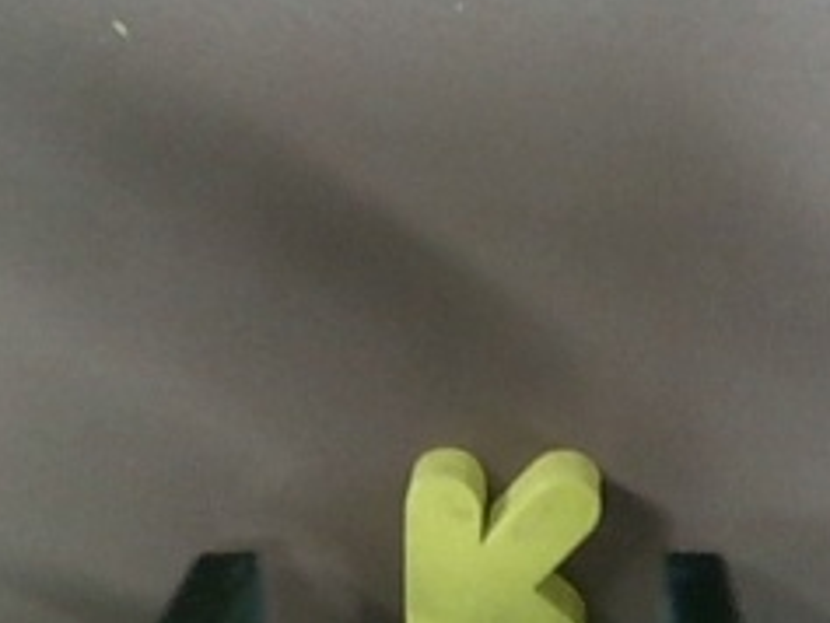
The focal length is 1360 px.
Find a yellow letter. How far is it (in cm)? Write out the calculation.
Location: (481, 579)
Edges: (407, 596), (579, 596)
Apparent size = 579 - 407 = 172 px
Real size ≈ 2.0 cm
Distance = focal length * real size / apparent size = 1360 * 2.0 / 172 = 15.8 cm
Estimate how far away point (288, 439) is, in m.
0.159
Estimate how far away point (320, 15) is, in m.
0.150
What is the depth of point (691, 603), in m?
0.145
